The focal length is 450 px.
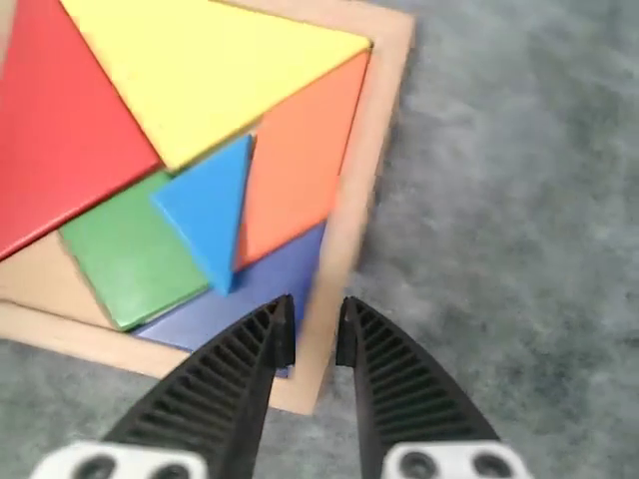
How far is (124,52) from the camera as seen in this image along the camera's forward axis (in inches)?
5.19

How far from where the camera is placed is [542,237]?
145 millimetres

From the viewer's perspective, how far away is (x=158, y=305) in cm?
13.5

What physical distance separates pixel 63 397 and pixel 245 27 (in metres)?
0.13

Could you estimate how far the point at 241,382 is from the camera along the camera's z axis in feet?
0.31

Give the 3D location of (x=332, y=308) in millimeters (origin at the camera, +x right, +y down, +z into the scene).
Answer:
(6, 23, 137)

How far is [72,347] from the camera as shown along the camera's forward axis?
0.14 m

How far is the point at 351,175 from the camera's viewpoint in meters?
0.14

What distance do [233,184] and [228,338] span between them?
47mm

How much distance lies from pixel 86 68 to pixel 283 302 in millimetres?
89

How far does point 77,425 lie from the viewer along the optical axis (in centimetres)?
14.9

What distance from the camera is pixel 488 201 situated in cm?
14.4

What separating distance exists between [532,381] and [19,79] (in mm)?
183

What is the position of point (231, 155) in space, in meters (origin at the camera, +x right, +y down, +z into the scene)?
(-0.024, -0.023, 0.132)

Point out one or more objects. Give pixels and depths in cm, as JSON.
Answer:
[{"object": "green square", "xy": [135, 254], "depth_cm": 13.3}, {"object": "red triangle", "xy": [60, 131], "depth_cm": 13.3}, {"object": "yellow triangle", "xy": [211, 70], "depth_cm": 13.2}, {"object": "small blue triangle", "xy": [211, 210], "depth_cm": 13.2}]
